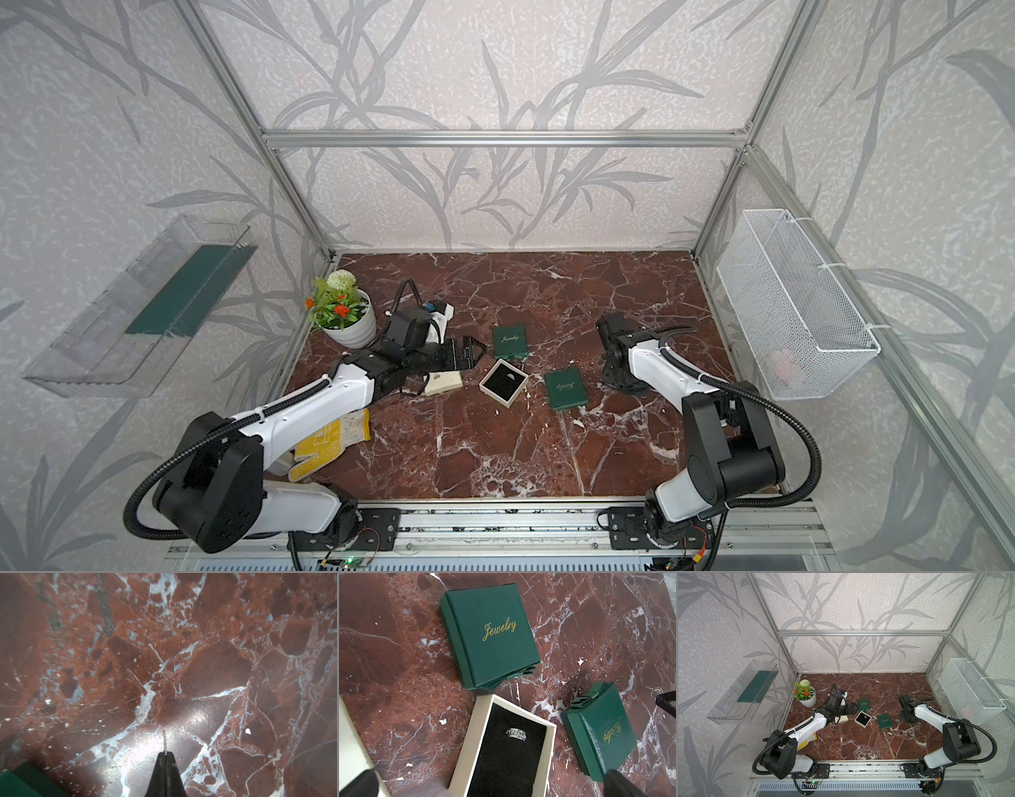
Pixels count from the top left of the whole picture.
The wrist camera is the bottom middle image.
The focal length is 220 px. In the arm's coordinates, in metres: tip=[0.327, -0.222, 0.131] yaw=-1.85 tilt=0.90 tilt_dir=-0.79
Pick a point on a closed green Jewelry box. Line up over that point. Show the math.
Closed green Jewelry box: at (490, 633)
Where the gripper would land: (419, 754)
Error right in the image ≈ 0.048 m
Error up in the image ≈ 0.101 m
Image right, in the arm's axes = (cos(yaw), sin(yaw)) = (cos(-1.85), sin(-1.85)) = (-0.276, -0.961)
Image up, in the arm's axes = (-sin(yaw), cos(yaw)) = (0.961, -0.276)
Move = error right * image right + error up * image up = 0.048 * (-0.276, -0.961) + 0.101 * (0.961, -0.276) = (0.084, -0.074) m
New position = tip + move = (0.327, -0.222) + (0.084, -0.074) = (0.411, -0.296) m
Distance to move = sqrt(0.084^2 + (-0.074)^2) = 0.112 m
Already lined up (within 0.02 m)? 0.112 >= 0.02, so no
